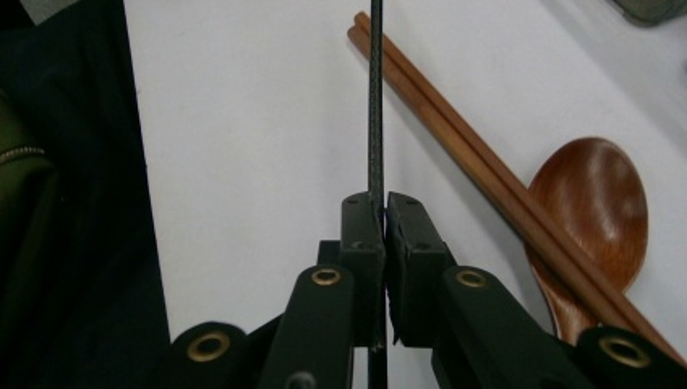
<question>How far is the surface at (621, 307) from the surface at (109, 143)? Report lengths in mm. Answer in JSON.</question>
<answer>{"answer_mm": 330}</answer>
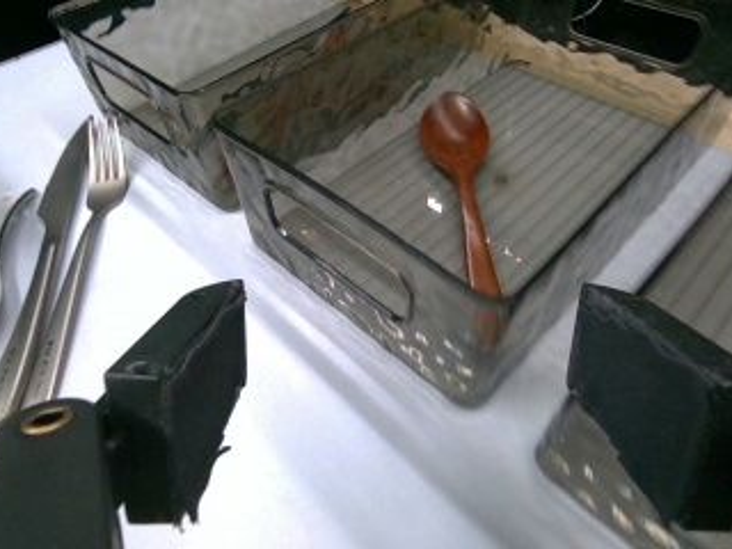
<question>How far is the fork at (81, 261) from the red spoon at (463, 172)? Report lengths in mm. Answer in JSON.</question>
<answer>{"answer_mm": 215}</answer>
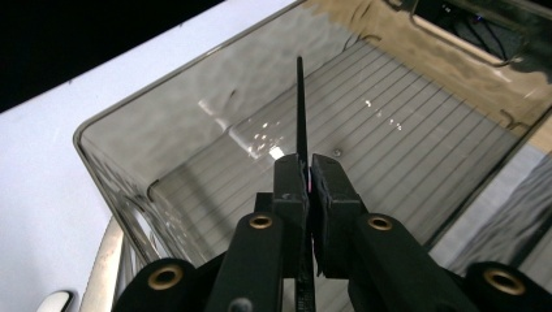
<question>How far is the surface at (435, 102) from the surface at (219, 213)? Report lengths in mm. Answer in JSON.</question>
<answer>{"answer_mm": 194}</answer>
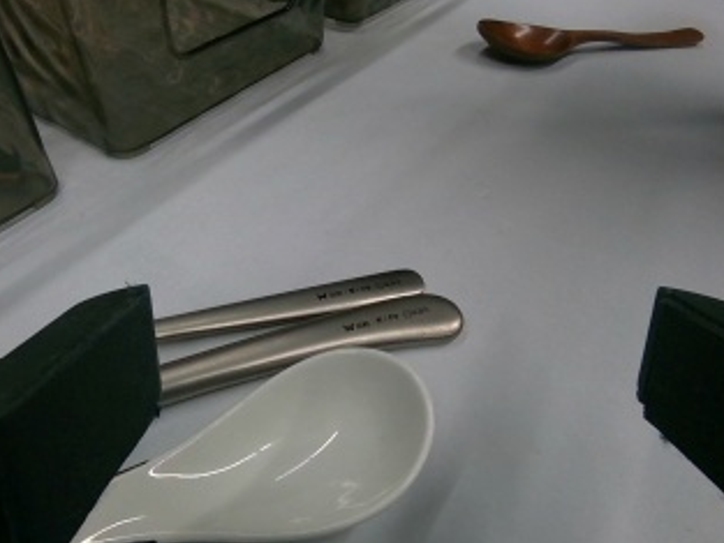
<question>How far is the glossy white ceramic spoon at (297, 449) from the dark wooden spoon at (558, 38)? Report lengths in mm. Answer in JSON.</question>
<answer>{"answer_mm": 293}</answer>
